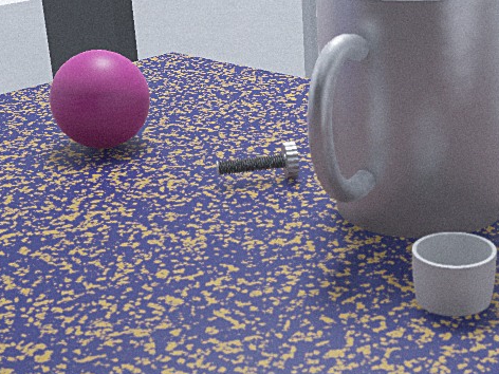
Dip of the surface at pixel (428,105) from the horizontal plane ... 88°
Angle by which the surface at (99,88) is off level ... 63°
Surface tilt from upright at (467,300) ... 6°
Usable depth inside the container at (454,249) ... 0.016 m
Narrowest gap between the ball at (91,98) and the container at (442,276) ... 0.226 m
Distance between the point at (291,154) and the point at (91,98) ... 0.121 m
